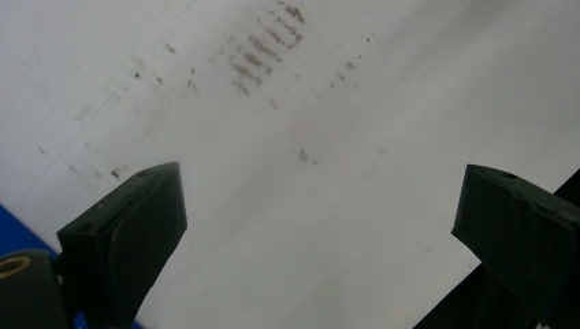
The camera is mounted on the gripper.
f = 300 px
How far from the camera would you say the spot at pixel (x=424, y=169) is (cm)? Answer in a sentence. It's about 22.9 cm away.
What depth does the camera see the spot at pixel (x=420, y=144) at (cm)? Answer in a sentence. I'd estimate 22.7 cm.
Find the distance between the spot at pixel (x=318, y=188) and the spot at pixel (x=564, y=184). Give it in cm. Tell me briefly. About 19.3 cm, straight-line.
